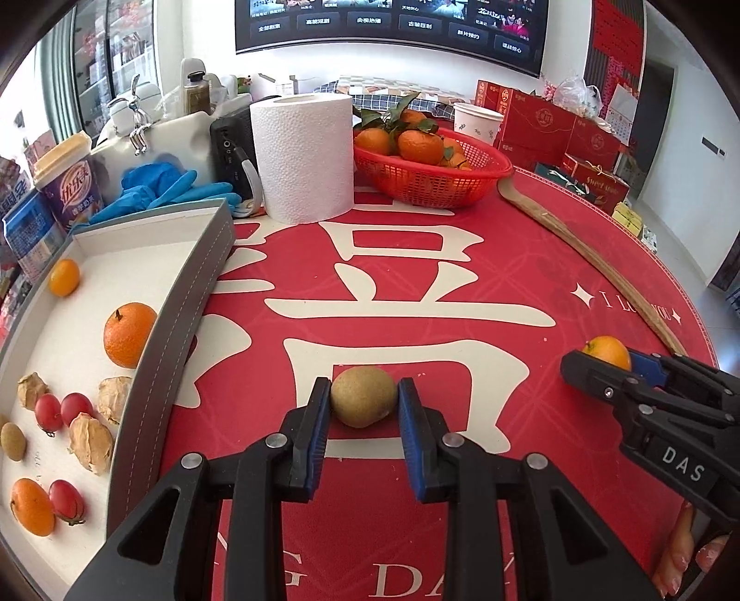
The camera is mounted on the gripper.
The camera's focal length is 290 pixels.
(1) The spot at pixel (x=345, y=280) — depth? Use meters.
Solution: 0.177 meters.
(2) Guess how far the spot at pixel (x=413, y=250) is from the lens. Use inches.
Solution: 7.8 inches.
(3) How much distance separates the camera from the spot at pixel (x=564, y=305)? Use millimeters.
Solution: 172 millimeters.
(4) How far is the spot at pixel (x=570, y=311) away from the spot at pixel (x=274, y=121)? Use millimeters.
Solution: 244 millimeters.
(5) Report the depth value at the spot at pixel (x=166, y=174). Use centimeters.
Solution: 19.3 centimeters.
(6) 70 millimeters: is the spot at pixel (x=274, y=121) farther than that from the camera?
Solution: Yes.
